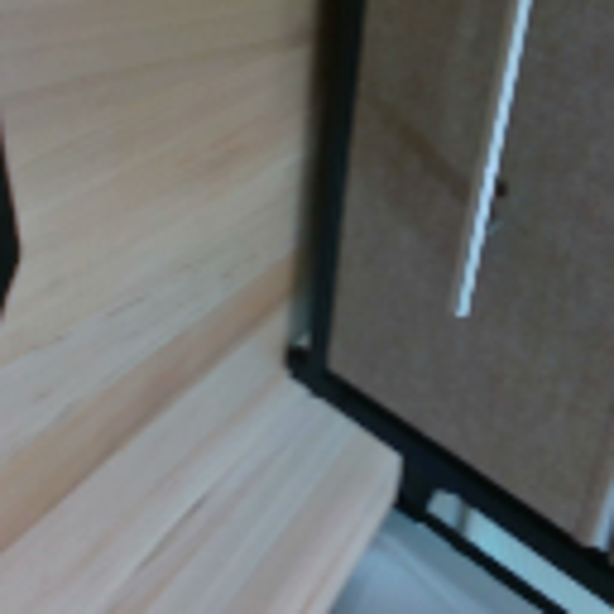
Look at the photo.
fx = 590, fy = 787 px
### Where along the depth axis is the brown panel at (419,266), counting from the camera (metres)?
The brown panel at (419,266) sits about 0.377m away.

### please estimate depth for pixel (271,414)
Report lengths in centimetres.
44.0cm, roughly.

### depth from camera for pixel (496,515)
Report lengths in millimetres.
Depth: 386mm.

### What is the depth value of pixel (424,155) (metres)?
The depth is 0.358m.

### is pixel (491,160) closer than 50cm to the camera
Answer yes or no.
yes

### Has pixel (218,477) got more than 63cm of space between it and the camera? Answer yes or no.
no

